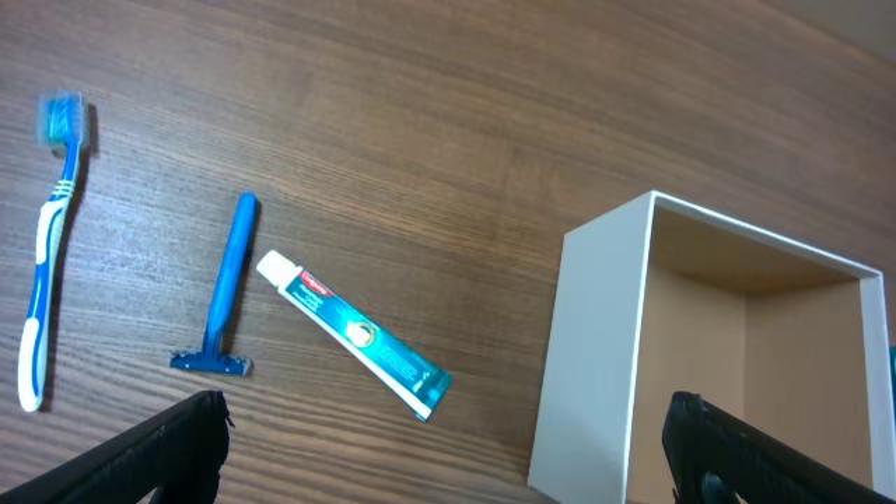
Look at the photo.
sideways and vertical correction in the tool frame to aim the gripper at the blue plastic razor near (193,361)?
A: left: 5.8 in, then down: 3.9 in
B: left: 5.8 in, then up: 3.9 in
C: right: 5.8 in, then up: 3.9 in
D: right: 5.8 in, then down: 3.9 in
A
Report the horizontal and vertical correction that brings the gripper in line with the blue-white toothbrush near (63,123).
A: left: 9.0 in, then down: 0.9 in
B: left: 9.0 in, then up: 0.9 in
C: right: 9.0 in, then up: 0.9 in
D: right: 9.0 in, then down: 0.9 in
B
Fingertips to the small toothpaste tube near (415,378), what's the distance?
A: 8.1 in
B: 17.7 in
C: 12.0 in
A
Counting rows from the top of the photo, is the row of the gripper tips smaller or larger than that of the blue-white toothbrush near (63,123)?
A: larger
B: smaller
A
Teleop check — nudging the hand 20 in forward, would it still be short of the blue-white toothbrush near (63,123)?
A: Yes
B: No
B
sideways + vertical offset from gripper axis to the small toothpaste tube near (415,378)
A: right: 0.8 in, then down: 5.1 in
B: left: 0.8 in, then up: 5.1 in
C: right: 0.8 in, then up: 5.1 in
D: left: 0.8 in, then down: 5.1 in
D
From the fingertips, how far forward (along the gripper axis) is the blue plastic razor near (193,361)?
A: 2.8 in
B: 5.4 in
B
